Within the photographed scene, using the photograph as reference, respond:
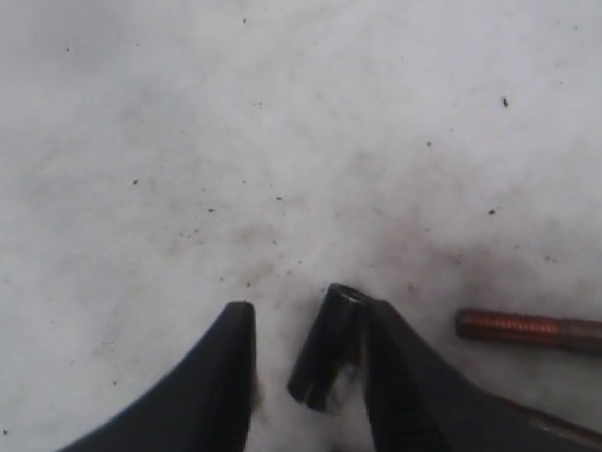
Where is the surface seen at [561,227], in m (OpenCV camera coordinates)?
(0.077, 0.000, 0.148)

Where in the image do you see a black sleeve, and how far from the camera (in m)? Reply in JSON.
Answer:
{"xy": [327, 364], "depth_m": 0.144}

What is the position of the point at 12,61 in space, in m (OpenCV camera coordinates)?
(-0.102, -0.058, 0.175)

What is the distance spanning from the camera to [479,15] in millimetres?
151

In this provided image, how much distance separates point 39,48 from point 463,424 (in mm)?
178

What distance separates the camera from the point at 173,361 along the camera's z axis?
6.56 inches

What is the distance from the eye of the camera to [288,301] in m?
0.16

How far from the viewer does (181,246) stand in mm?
166

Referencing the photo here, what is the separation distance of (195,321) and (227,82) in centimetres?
7.9

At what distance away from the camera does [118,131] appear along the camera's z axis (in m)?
0.17

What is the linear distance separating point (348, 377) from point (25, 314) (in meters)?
0.11

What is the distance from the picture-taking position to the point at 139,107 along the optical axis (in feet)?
0.55

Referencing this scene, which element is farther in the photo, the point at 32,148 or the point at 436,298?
the point at 32,148

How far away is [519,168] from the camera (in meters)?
0.15

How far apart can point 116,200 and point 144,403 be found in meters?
0.11

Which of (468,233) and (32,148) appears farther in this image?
(32,148)

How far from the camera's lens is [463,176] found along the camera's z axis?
0.498 ft
